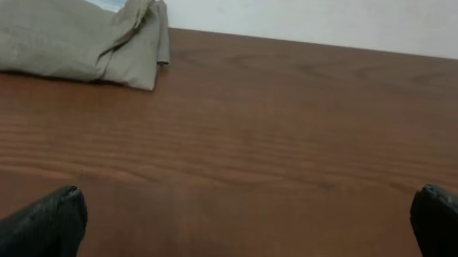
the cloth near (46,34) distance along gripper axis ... 32.3 cm
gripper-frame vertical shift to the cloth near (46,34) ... down: 6.1 cm
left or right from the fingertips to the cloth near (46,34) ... left
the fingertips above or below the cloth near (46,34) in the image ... below
